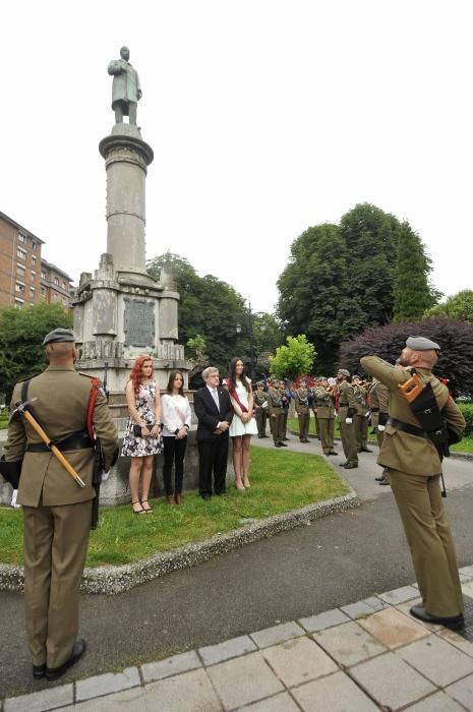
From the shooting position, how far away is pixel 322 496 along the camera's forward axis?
5770mm

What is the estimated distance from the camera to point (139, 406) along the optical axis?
536cm

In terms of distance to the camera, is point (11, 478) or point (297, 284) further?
point (297, 284)

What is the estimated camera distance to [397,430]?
3.23 metres

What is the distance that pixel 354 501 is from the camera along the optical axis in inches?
232

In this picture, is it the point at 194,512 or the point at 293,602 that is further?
the point at 194,512

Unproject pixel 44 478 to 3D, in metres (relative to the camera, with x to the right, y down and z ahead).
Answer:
(-1.33, 0.85, 2.62)

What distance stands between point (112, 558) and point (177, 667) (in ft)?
4.95

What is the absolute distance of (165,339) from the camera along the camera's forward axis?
8.88 m

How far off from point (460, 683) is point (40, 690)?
2524 mm

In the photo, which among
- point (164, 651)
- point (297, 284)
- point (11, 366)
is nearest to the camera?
point (164, 651)

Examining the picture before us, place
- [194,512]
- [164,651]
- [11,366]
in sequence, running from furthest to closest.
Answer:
[11,366] → [194,512] → [164,651]

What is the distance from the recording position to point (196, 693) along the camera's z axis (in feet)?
7.31

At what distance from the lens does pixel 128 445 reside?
17.0 feet

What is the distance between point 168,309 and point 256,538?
5806 millimetres

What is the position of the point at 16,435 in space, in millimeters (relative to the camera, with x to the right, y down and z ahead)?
(-1641, 596, 2832)

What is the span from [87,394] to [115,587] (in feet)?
6.34

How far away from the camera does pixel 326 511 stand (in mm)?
5461

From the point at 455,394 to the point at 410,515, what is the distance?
1568 centimetres

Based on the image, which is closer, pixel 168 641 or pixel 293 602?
pixel 168 641

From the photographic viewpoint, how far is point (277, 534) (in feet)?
15.6

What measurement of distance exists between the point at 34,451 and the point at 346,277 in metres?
33.4

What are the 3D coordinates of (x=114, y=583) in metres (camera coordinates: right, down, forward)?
(-1.12, 2.08, 3.46)
